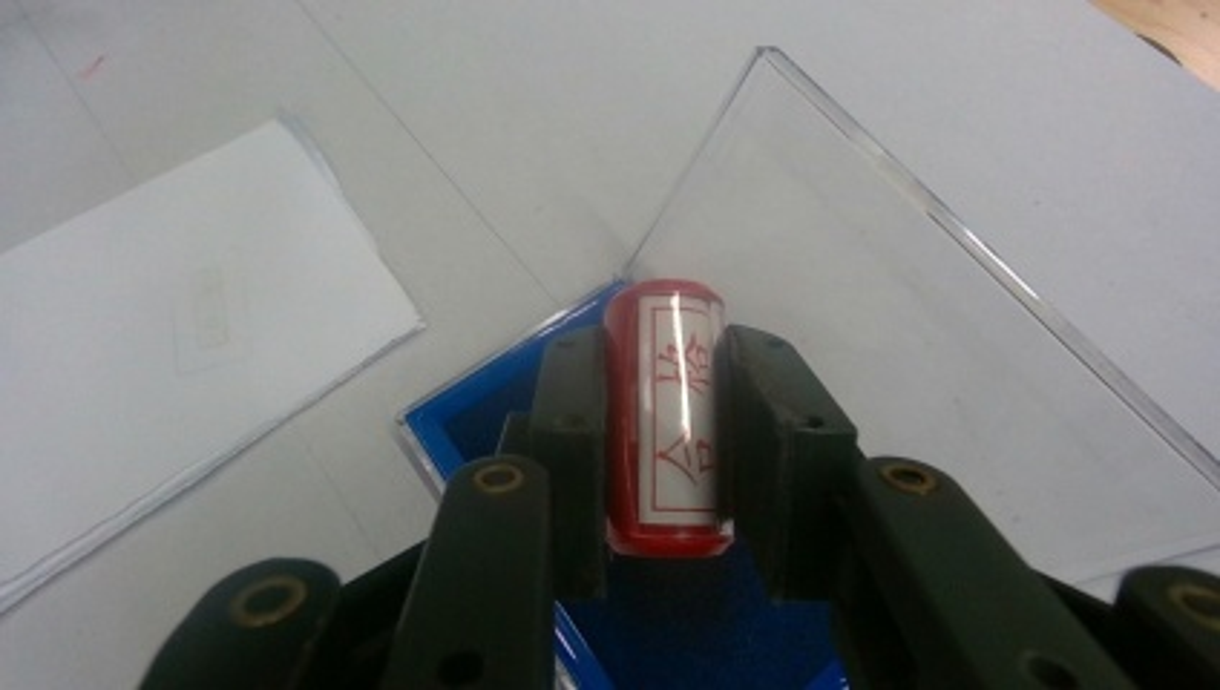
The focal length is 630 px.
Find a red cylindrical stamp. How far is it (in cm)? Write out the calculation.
Location: (666, 311)
Edges: (665, 280), (669, 556)
Apparent size = √((669 - 665)² + (556 - 280)²) = 276 px
Physical size ≈ 4.1 cm
Depth = focal length · physical size / apparent size = 630 · 4.1 / 276 = 9.4 cm
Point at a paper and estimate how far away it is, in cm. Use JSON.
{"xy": [205, 300], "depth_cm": 20.8}
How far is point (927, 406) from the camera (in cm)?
21.1
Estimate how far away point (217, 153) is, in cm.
23.0
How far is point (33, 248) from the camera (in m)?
0.211
